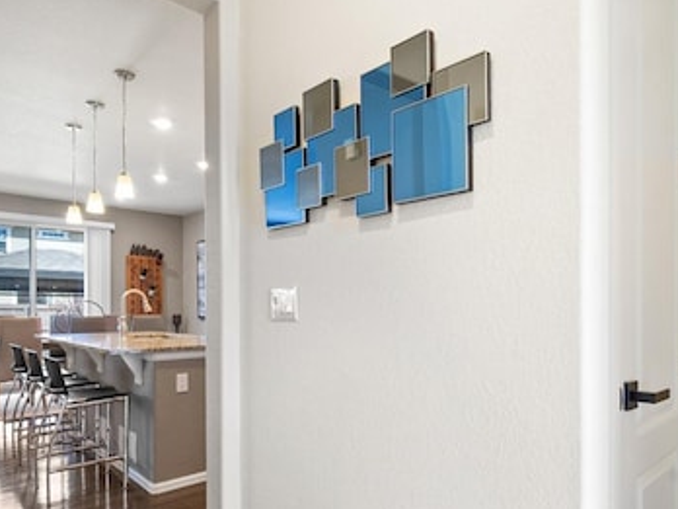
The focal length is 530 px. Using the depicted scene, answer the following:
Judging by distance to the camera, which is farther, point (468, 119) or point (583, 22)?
point (468, 119)

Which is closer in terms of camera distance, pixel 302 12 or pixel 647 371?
pixel 647 371

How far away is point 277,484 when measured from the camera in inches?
80.6

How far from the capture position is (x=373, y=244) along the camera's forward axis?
1.69 m

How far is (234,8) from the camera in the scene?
2492 millimetres

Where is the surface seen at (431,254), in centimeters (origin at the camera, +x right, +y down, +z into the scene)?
(27, 0, 150)

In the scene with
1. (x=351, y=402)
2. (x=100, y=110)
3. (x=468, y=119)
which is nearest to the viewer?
(x=468, y=119)

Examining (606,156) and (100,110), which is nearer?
(606,156)

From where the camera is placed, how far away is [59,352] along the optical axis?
19.0 ft

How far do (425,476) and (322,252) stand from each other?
837 mm

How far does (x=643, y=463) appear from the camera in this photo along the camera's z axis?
1.25 metres

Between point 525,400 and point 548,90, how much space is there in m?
0.72

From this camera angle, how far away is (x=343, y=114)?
71.8 inches

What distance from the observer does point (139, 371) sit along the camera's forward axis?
3743 millimetres

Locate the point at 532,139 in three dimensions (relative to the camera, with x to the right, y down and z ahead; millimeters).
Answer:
(462, -267, 1253)

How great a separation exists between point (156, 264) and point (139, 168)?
117 inches

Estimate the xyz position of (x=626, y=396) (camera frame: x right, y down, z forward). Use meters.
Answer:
(0.67, 0.33, 1.15)

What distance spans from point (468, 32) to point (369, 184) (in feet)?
1.64

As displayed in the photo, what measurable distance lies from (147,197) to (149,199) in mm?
141

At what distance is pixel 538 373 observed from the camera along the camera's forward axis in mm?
1191

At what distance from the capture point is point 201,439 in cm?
372

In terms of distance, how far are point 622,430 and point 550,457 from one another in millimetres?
180

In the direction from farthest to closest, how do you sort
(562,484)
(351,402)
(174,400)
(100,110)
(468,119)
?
(100,110)
(174,400)
(351,402)
(468,119)
(562,484)
